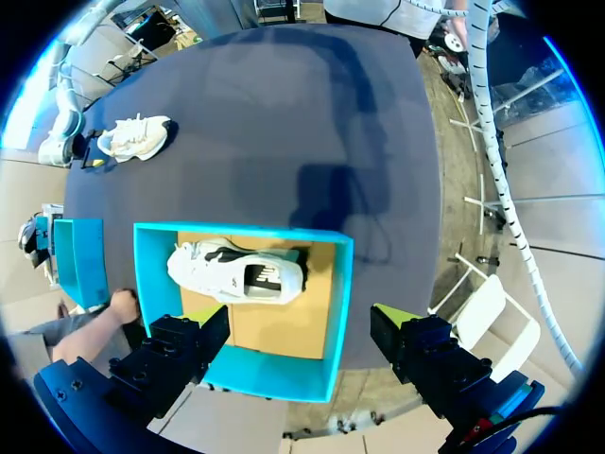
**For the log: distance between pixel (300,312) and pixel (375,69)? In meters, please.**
0.62

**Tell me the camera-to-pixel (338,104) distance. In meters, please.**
0.37

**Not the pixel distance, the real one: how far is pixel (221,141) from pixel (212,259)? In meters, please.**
0.26

